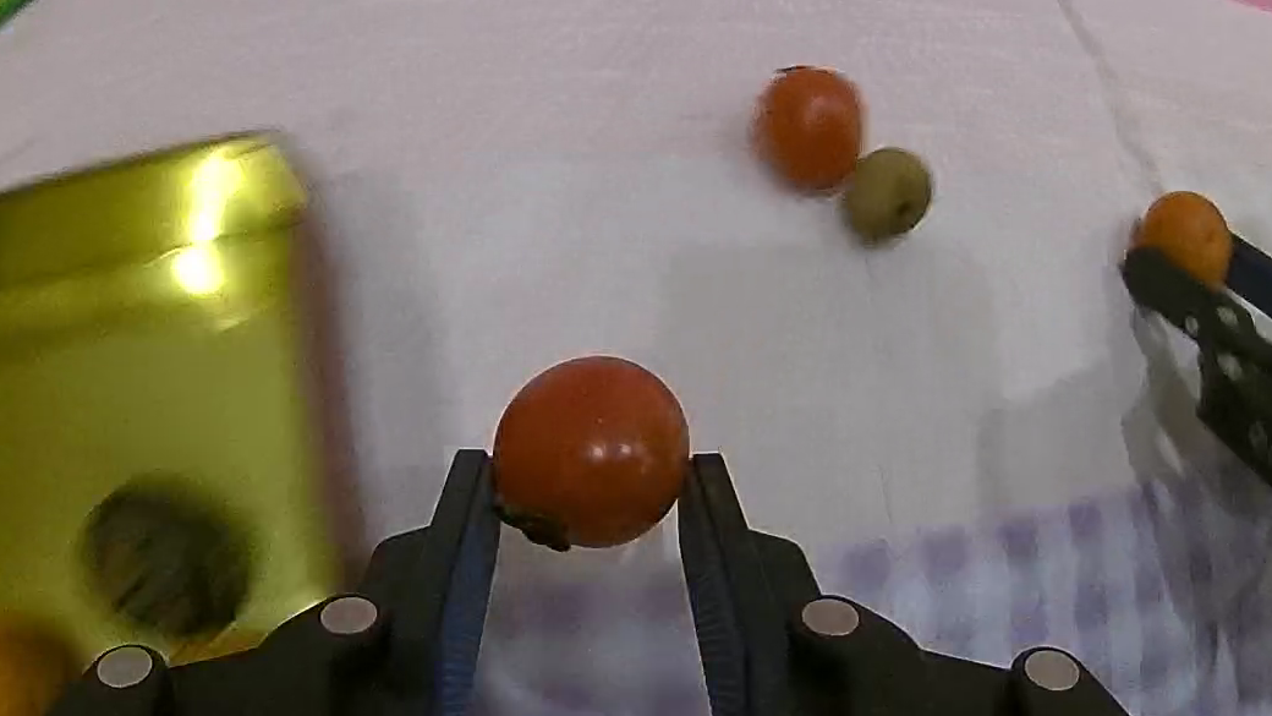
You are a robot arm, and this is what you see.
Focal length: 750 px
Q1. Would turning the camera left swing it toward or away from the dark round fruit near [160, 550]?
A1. Toward.

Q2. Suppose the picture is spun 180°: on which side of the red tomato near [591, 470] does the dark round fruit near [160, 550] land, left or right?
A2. Right.

